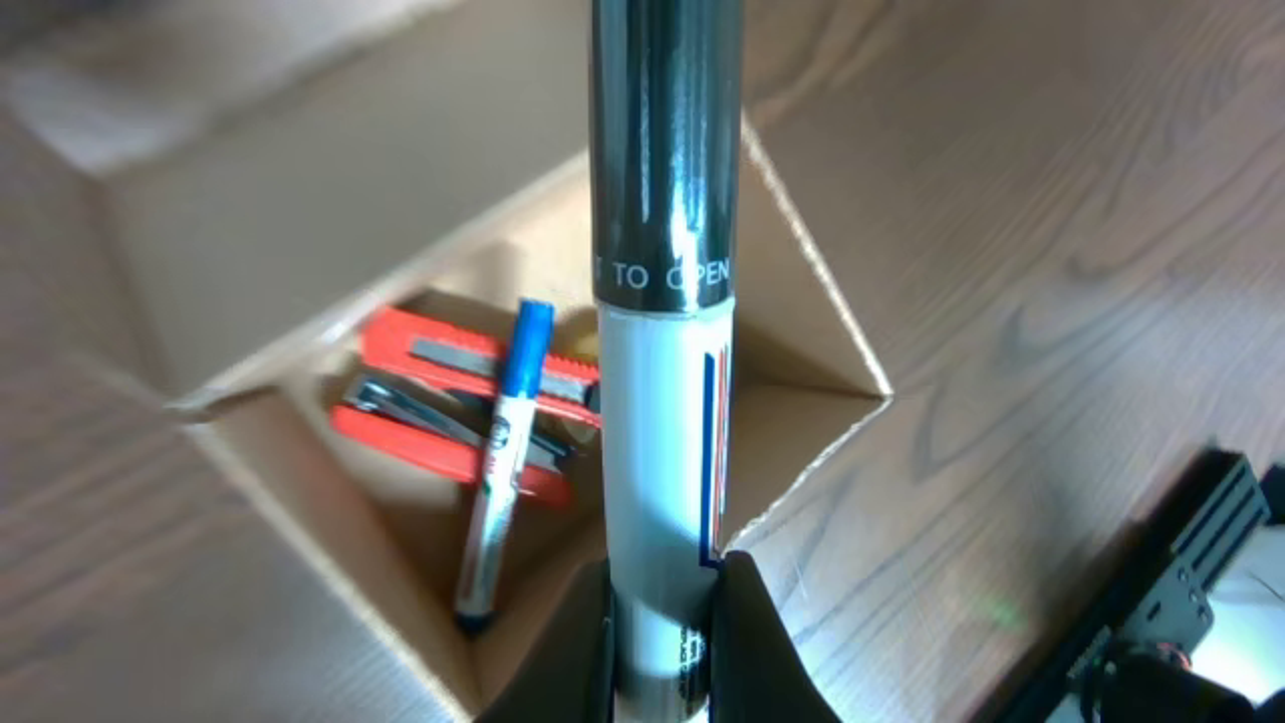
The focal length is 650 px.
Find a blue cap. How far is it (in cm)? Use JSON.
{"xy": [525, 364], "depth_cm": 25.1}
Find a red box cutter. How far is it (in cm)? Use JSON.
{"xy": [416, 348], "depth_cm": 25.2}
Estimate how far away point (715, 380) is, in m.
0.072
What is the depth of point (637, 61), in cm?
6.0
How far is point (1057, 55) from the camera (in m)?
0.408
